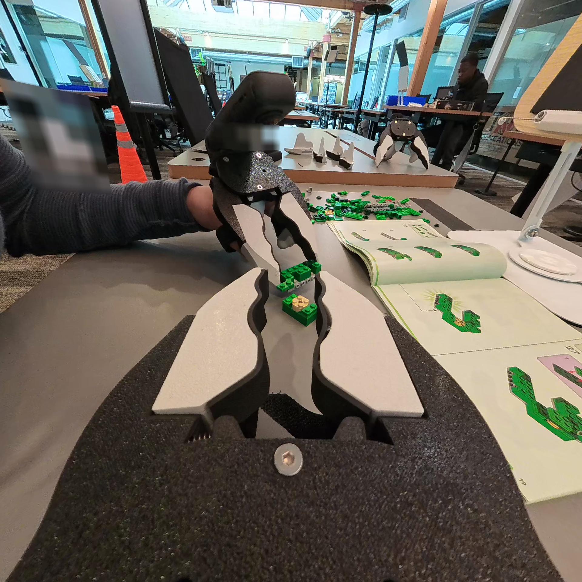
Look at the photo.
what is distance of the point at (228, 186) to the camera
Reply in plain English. 238 mm.
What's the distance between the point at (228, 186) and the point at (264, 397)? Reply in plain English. ~217 mm
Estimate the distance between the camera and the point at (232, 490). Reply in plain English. The camera is 45 mm from the point at (232, 490).
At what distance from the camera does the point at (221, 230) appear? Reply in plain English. The point at (221, 230) sits about 268 mm away.
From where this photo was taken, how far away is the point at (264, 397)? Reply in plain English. Maybe 76 mm.
